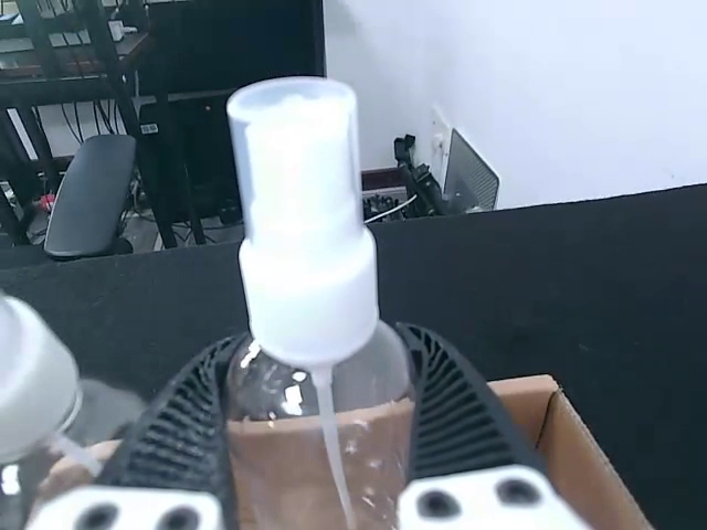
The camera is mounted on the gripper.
Which sits further from the lens, the surface at (540, 370) or the surface at (525, 93)? -> The surface at (525, 93).
Judging from the image, how far is the surface at (517, 335) from the surface at (207, 422)? -> 0.167 m.
camera to the surface at (108, 231) distance pls -> 0.473 m.
Give the depth of the cardboard box @ (588, 476) relative to the camera. -> 0.141 m.
So how far away from us is the surface at (517, 335) in this picture? -> 0.226 m.
Between the surface at (108, 231) and the surface at (481, 347), what's the distance? -> 0.384 m.
How far is the cardboard box @ (588, 476) to the surface at (525, 93)? -> 0.878 m.
